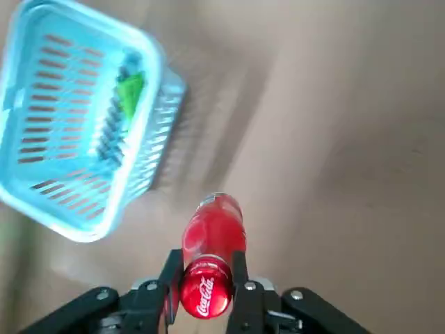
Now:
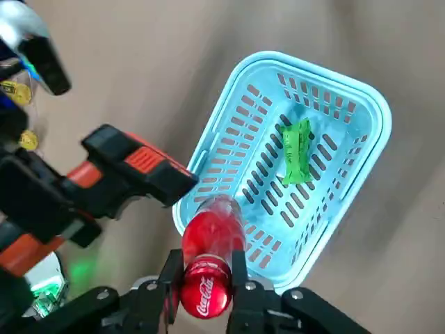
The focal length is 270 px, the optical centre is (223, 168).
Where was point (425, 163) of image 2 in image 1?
[244, 108]
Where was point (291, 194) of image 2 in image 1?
hidden
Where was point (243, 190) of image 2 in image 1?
[96, 147]
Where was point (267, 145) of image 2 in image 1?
[111, 99]
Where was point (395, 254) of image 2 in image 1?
[227, 193]
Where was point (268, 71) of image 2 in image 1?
[62, 18]
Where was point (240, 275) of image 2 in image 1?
on the gripper
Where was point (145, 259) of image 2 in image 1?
[17, 226]
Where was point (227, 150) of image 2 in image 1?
[51, 108]
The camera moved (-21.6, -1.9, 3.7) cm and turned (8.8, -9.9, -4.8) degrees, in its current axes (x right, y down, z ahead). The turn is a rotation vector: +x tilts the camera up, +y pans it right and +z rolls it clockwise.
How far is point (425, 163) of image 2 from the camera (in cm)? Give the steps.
In image 1: (244, 108)
Lens distortion: small
With the camera's turn undone = (244, 108) rotated by (-8.8, 9.9, 4.8) degrees = (294, 153)
Disparity in x = 294 - 425 = -131 px
Pixels from centre = 294 - 223 = 71 px
Depth = (focal length × move right - pixels from centre × move ahead) / disparity = (270 × (-21.6) - 71 × 3.7) / (-131) = (-5832 - 262.7) / (-131) = -6094.7 / (-131) = 46.5 cm
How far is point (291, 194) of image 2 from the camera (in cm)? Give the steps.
In image 1: hidden, so can't triangulate
Depth by eye ≈ 54.8 cm
